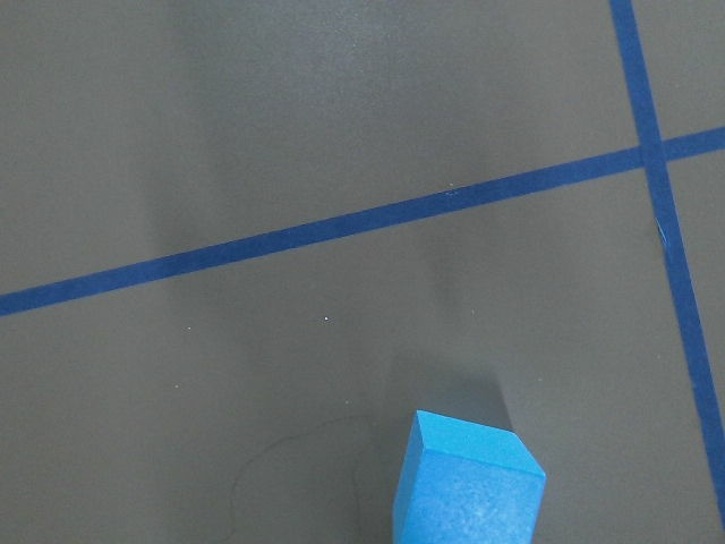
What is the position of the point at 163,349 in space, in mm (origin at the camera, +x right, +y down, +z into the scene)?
(-97, 39, 255)

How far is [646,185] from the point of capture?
24.5cm

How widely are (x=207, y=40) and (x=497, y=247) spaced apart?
17.1 cm

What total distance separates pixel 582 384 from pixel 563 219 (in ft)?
0.260

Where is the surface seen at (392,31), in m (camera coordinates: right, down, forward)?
(0.014, -0.113, 0.248)

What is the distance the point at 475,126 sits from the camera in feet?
0.812

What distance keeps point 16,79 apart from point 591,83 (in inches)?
10.91

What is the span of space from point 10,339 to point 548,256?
10.44 inches

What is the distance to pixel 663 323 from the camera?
0.246 metres

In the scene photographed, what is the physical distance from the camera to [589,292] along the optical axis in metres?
0.247

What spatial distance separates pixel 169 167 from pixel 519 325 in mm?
185

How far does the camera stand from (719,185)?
0.244m

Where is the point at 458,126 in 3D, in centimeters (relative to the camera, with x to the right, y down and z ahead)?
(4.5, -6.8, 24.8)

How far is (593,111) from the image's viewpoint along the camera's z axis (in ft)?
0.805

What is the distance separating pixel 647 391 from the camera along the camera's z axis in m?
0.247

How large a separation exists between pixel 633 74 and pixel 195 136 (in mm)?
210

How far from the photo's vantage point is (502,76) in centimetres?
24.6

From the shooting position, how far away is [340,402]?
0.828ft
